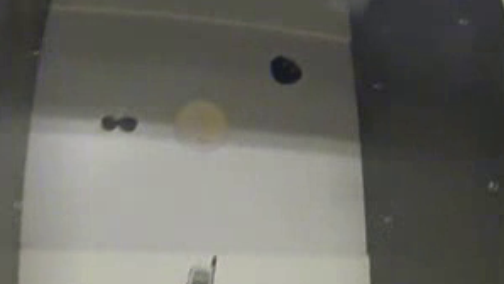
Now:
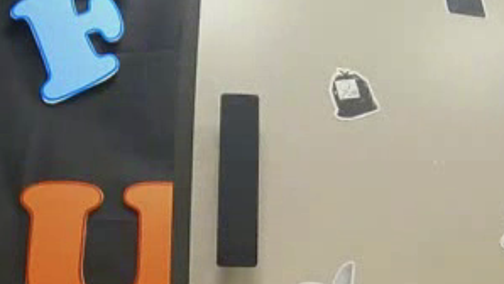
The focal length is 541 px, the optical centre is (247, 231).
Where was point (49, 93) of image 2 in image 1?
out of view
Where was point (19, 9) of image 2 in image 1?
out of view
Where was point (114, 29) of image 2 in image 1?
out of view
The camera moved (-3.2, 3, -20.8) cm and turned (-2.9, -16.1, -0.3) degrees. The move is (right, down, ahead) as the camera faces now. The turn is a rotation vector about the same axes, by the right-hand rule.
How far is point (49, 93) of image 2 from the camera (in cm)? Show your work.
Same point in image 1: out of view, so can't triangulate
Depth by eye ~ 91.8 cm
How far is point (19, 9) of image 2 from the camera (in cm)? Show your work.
Same point in image 1: out of view, so can't triangulate
Depth by eye ~ 94.5 cm
